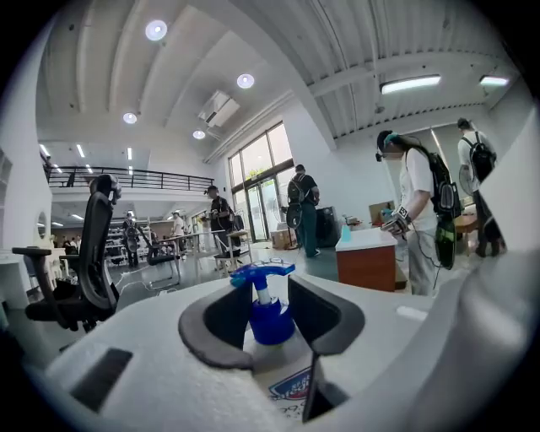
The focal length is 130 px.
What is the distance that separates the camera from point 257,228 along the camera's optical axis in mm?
5243

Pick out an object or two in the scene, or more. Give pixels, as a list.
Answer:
- blue pump (262,304)

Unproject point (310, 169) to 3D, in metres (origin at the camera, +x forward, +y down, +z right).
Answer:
(3.555, -1.283, 1.216)

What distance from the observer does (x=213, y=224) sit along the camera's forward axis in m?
2.155

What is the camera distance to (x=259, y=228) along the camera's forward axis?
516.9 cm

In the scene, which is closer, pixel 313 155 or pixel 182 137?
pixel 313 155

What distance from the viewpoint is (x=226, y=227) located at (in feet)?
7.039

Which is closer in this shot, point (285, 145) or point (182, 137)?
point (285, 145)

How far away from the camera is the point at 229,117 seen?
471.9cm

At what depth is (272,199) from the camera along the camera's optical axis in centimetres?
480.9

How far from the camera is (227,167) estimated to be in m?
6.223

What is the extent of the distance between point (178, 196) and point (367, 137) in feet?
23.414

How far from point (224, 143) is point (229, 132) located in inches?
21.48

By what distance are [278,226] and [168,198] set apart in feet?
15.701

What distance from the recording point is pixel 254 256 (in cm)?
302.3

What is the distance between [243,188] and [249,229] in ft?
6.057

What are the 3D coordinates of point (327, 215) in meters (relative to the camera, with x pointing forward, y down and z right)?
(2.710, 0.067, 1.303)

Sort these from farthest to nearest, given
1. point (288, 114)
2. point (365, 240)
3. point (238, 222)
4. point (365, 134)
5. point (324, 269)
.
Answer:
point (238, 222), point (288, 114), point (365, 134), point (324, 269), point (365, 240)
